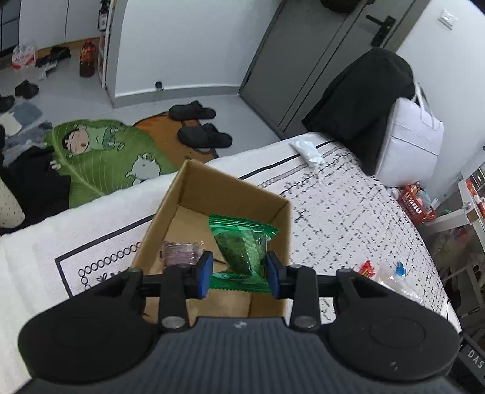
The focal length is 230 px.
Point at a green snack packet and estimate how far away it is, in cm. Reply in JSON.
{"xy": [241, 240], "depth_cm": 15.1}
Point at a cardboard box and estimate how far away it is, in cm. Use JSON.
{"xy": [199, 192], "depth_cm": 32.9}
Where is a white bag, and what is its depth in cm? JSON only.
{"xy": [411, 145], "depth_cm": 55.1}
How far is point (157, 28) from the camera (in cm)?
83.5
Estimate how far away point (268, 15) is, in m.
1.079
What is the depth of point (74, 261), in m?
0.243
